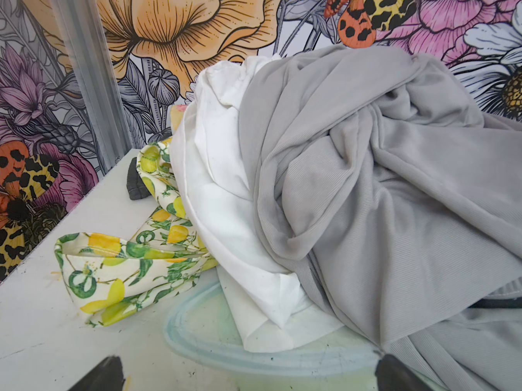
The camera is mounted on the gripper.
Operator: After turning this image 90 degrees to the right, is the grey garment at column 473, row 350 in the top or bottom half?
1) top
2) bottom
Robot: 2
Operator: Where should a robot be, right or left of the lemon-print cloth at column 119, row 275, to push it away from the side edge of the picture it's nearest?
1) left
2) right
Robot: 1
Operator: Which half of the frame is the better place to drop a tool that must not touch the part of the lemon-print cloth at column 119, row 275, left or right?
1) right
2) left
Robot: 1
